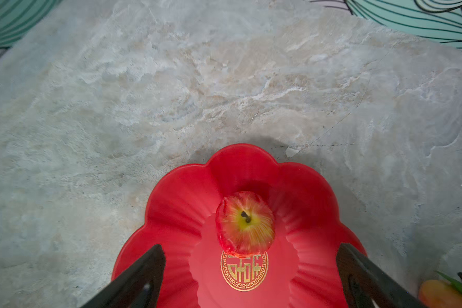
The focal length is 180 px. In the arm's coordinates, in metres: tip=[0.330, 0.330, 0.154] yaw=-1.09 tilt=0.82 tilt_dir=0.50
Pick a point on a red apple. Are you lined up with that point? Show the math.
Red apple: at (245, 224)
Where the gripper would land, going straight down: (249, 239)
Gap right in the picture ≈ -0.005 m
Gap up in the picture ≈ 0.013 m
Picture right, in the arm's axes = (cos(yaw), sin(yaw)) = (cos(-1.09), sin(-1.09)) = (0.462, -0.887)
Picture up, in the arm's axes = (-sin(yaw), cos(yaw)) = (0.887, 0.462)
Move = gap right * picture right + gap up * picture up = -0.005 * (0.462, -0.887) + 0.013 * (0.887, 0.462) = (0.009, 0.010) m
New position = tip + move = (0.330, 0.330) + (0.009, 0.010) = (0.339, 0.340) m
Length of the move = sqrt(0.009^2 + 0.010^2) = 0.013 m
Lined up (within 0.02 m)? 0.013 < 0.02, so yes
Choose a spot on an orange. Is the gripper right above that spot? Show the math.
Orange: at (447, 297)
Where the gripper would land, going straight down: (249, 239)
Gap right in the picture ≈ 0.200 m
Gap up in the picture ≈ -0.054 m
Picture right, in the arm's axes = (cos(yaw), sin(yaw)) = (cos(-1.09), sin(-1.09)) = (0.462, -0.887)
Picture up, in the arm's axes = (-sin(yaw), cos(yaw)) = (0.887, 0.462)
Move = gap right * picture right + gap up * picture up = 0.200 * (0.462, -0.887) + (-0.054) * (0.887, 0.462) = (0.045, -0.202) m
New position = tip + move = (0.330, 0.330) + (0.045, -0.202) = (0.375, 0.128) m
Length of the move = sqrt(0.045^2 + (-0.202)^2) = 0.207 m
Lined up (within 0.02 m)? 0.207 >= 0.02, so no
